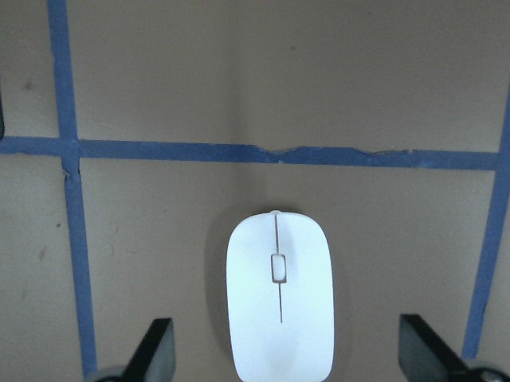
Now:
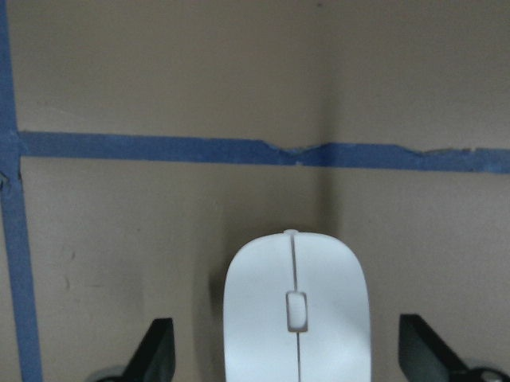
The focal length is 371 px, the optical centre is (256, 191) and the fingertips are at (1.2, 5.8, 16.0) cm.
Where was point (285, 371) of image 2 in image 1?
[271, 311]
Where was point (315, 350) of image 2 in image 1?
[292, 296]
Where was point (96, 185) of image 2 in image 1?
[134, 178]
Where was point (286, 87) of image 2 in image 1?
[270, 107]
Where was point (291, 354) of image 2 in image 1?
[274, 298]
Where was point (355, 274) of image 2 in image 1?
[321, 242]
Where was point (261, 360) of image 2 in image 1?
[253, 303]
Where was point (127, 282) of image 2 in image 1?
[156, 249]
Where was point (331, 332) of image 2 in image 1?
[304, 282]
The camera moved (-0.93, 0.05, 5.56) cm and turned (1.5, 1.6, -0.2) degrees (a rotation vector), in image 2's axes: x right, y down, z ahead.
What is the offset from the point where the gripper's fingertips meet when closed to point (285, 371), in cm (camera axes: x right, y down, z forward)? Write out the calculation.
Match in image 1: (271, 311)
Lens distortion: small
Without the rotation = (271, 311) rotated by (-1.5, -1.6, 0.2) degrees = (260, 322)
Parallax in y = 322 − 371 = -49 px
Pixels from centre = 322 − 191 = 131 px
Depth = (focal length × move down − pixels from centre × move ahead) / parallax = (371 × 0.05 − 131 × 5.56) / (-49) = (18.55 − 728.36) / (-49) = -709.81 / (-49) = 14.5 cm
Right of the camera = (x − centre x) × depth / focal length = (285 − 256) × 14.5 / 371 = 1.1 cm
Down from the camera = (y − centre y) × depth / focal length = (371 − 191) × 14.5 / 371 = 7.0 cm
From the fingertips = (right, down, depth) − fingertips = (1.1, 7.0, 14.5) − (1.2, 5.8, 16.0) = (-0.1, 1.2, -1.5) cm
Between the fingers? maybe
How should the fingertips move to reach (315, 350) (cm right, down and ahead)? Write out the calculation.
Match in image 1: (292, 296)
Lens distortion: small
Without the rotation = (292, 296) rotated by (-1.5, -1.6, 0.2) degrees = (281, 306)
Parallax in y = 306 − 350 = -44 px
Pixels from centre = 306 − 191 = 115 px
Depth = (focal length × move down − pixels from centre × move ahead) / parallax = (371 × 0.05 − 115 × 5.56) / (-44) = (18.55 − 639.4) / (-44) = -620.85 / (-44) = 14.1 cm
Right of the camera = (x − centre x) × depth / focal length = (315 − 256) × 14.1 / 371 = 2.2 cm
Down from the camera = (y − centre y) × depth / focal length = (350 − 191) × 14.1 / 371 = 6.0 cm
From the fingertips = (right, down, depth) − fingertips = (2.2, 6.0, 14.1) − (1.2, 5.8, 16.0) = (1.0, 0.2, -1.9) cm
Between the fingers? yes
